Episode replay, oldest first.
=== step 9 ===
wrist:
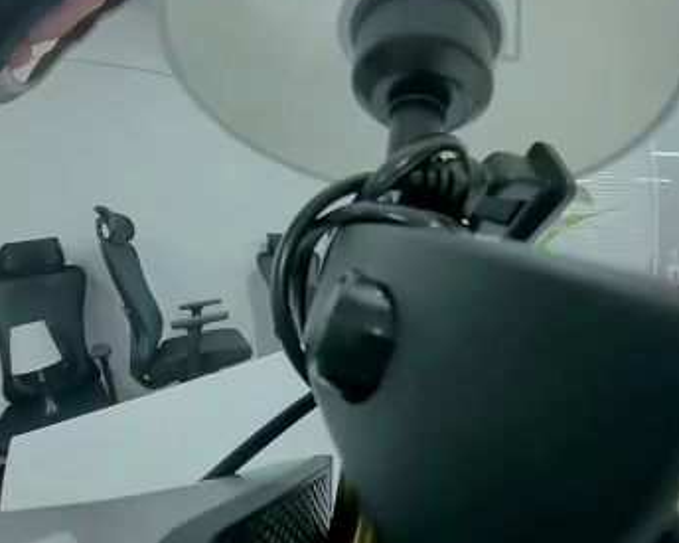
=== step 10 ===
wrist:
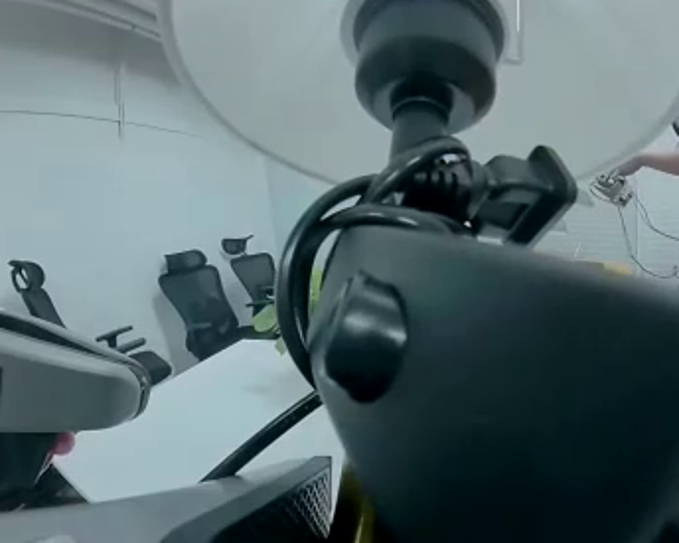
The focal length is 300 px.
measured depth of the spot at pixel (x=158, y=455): 37 centimeters
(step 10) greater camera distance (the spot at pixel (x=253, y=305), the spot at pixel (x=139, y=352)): the spot at pixel (x=253, y=305)
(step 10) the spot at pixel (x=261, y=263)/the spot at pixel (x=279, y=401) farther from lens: the spot at pixel (x=261, y=263)
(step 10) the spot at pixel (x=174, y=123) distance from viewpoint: 231 centimeters
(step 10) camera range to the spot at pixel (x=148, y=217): 205 centimeters
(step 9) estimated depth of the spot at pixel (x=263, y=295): 210 centimeters
